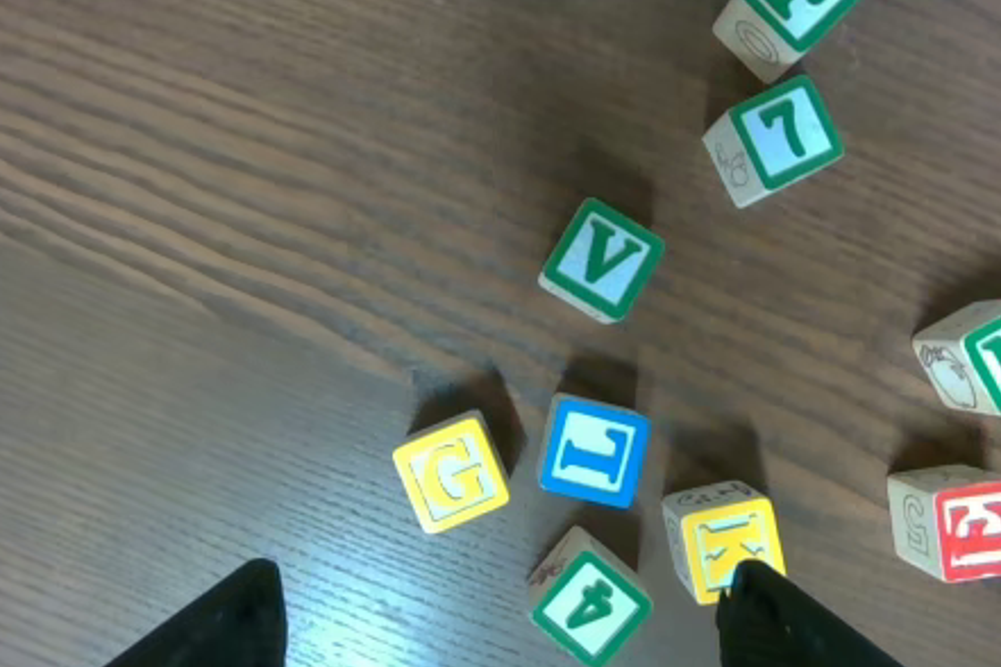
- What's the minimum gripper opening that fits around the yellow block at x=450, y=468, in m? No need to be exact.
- about 0.03 meters
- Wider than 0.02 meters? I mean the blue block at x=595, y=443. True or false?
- true
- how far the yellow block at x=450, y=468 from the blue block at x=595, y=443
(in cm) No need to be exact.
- about 5 centimeters
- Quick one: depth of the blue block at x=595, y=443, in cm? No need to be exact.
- about 24 centimeters
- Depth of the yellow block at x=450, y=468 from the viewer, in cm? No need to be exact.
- about 24 centimeters
